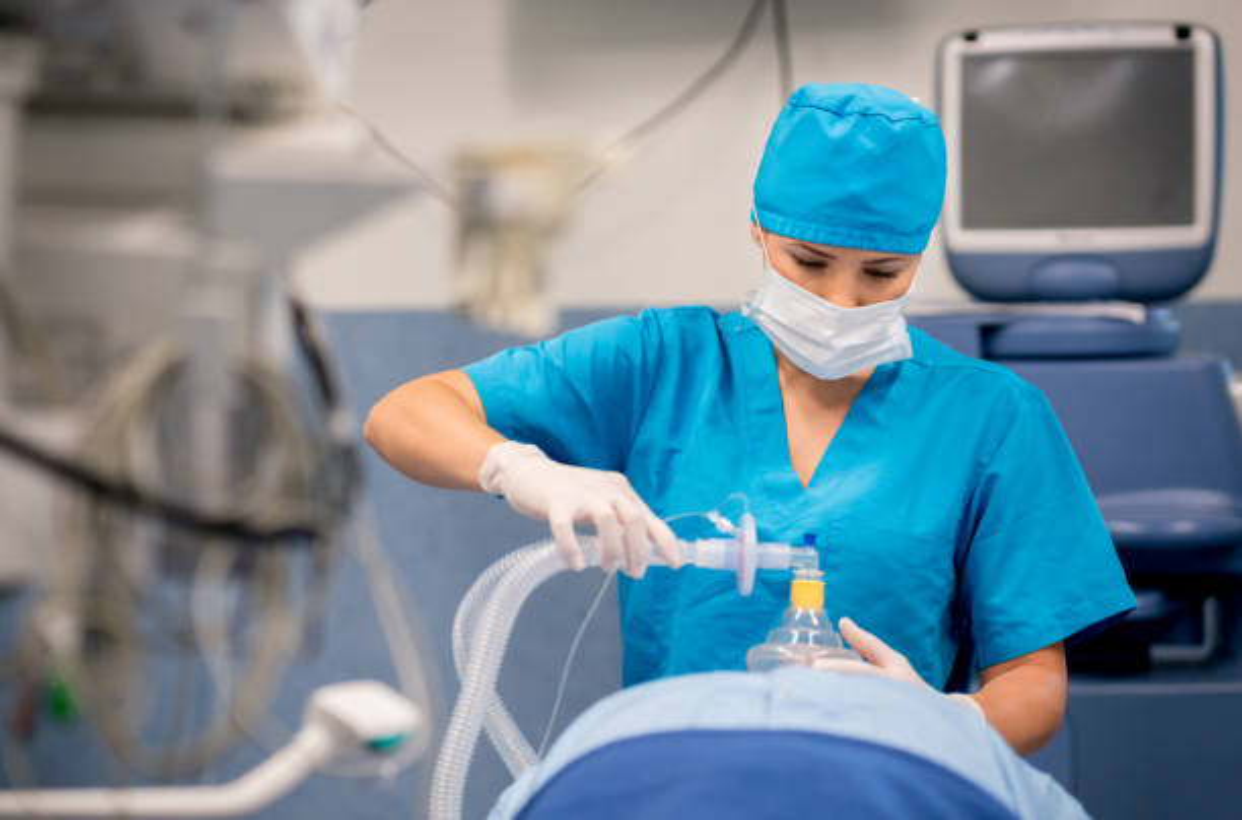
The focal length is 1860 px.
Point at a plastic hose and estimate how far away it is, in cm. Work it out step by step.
Location: (461, 658)
Endpoints: (475, 581), (514, 776)
Size in the image = √((514 − 475)² + (776 − 581)²) = 199 px
Actual size ≈ 21.3 cm
Distance from the camera = focal length × actual size ÷ size in the image = 1860 × 21.3 ÷ 199 = 199.1 cm
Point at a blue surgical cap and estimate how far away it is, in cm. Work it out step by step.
Location: (853, 169)
Endpoints: (760, 165), (942, 175)
Size in the image = √((942 − 760)² + (175 − 165)²) = 182 px
Actual size ≈ 20.2 cm
Distance from the camera = focal length × actual size ÷ size in the image = 1860 × 20.2 ÷ 182 = 206.4 cm
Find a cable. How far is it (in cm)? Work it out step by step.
Location: (571, 662)
Endpoints: (536, 756), (609, 573)
Size in the image = √((609 − 536)² + (756 − 573)²) = 197 px
Actual size ≈ 23.5 cm
Distance from the camera = focal length × actual size ÷ size in the image = 1860 × 23.5 ÷ 197 = 221.9 cm
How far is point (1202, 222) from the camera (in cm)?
259.0
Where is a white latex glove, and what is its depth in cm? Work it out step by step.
Location: (579, 508)
Endpoints: (486, 457), (680, 563)
Size in the image = √((680 − 486)² + (563 − 457)²) = 221 px
Actual size ≈ 22.0 cm
Distance from the camera = focal length × actual size ÷ size in the image = 1860 × 22.0 ÷ 221 = 185.2 cm
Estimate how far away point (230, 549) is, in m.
1.677
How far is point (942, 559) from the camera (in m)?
2.050
